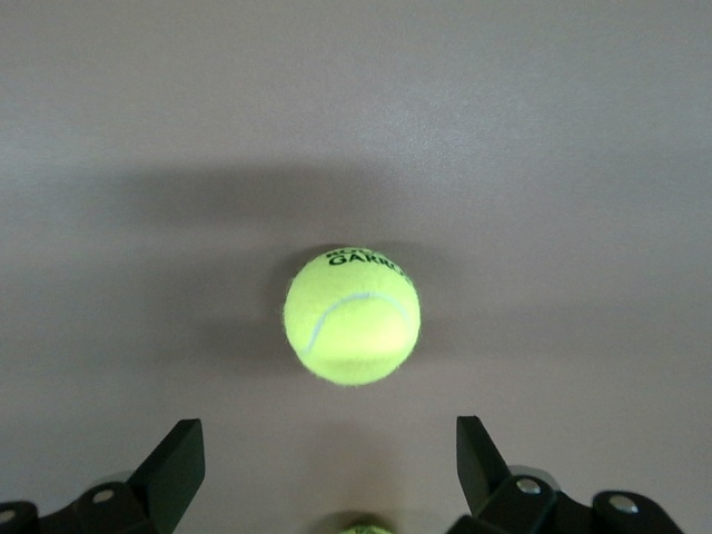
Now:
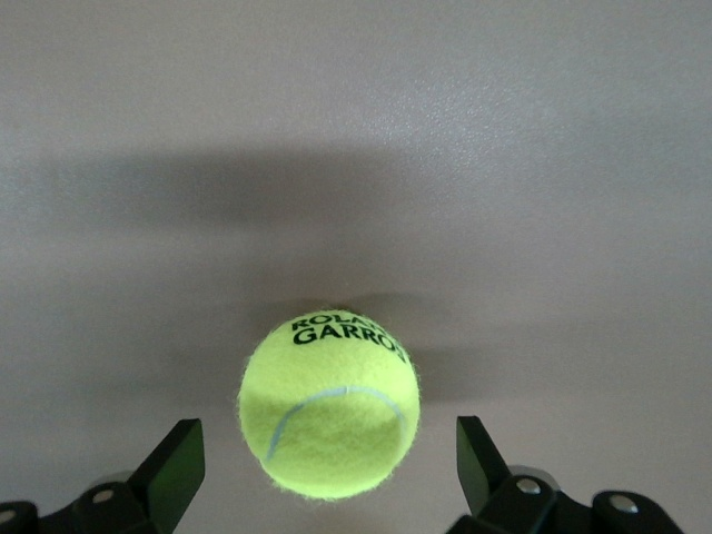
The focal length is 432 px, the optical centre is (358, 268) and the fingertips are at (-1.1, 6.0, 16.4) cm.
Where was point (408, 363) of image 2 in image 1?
[412, 285]
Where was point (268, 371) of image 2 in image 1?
[311, 283]
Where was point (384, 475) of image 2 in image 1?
[393, 367]
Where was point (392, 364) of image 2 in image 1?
[401, 282]
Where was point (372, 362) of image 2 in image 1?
[387, 278]
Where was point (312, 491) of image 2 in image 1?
[339, 375]
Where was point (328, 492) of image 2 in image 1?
[352, 376]
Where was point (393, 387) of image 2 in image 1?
[402, 298]
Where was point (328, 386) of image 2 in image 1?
[356, 291]
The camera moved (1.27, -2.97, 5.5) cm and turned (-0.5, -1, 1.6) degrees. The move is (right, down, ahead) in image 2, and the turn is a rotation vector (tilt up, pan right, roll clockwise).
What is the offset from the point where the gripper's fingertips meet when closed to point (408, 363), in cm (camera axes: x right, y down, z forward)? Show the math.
In image 1: (412, 285)
Lens distortion: small
With the camera's turn undone = (412, 285) rotated by (0.5, 1, -1.6) degrees = (420, 280)
Disparity in y = 280 − 363 = -83 px
Pixels from centre = 280 − 268 = 12 px
Depth = (focal length × move down − pixels from centre × move ahead) / disparity = (432 × (-2.97) − 12 × 5.5) / (-83) = (-1283.04 − 66) / (-83) = -1349.04 / (-83) = 16.3 cm
Right of the camera = (x − centre x) × depth / focal length = (408 − 358) × 16.3 / 432 = 1.9 cm
Down from the camera = (y − centre y) × depth / focal length = (363 − 268) × 16.3 / 432 = 3.6 cm
From the fingertips = (right, down, depth) − fingertips = (1.9, 3.6, 16.3) − (-1.1, 6.0, 16.4) = (3.0, -2.4, -0.1) cm
Between the fingers? no
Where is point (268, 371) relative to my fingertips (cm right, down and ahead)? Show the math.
In image 1: (311, 283)
Lens distortion: small
With the camera's turn undone = (311, 283) rotated by (0.5, 1, -1.6) degrees = (319, 280)
Disparity in y = 280 − 371 = -91 px
Pixels from centre = 280 − 268 = 12 px
Depth = (focal length × move down − pixels from centre × move ahead) / disparity = (432 × (-2.97) − 12 × 5.5) / (-91) = (-1283.04 − 66) / (-91) = -1349.04 / (-91) = 14.8 cm
Right of the camera = (x − centre x) × depth / focal length = (268 − 358) × 14.8 / 432 = -3.1 cm
Down from the camera = (y − centre y) × depth / focal length = (371 − 268) × 14.8 / 432 = 3.5 cm
From the fingertips = (right, down, depth) − fingertips = (-3.1, 3.5, 14.8) − (-1.1, 6.0, 16.4) = (-2.0, -2.5, -1.6) cm
Between the fingers? no
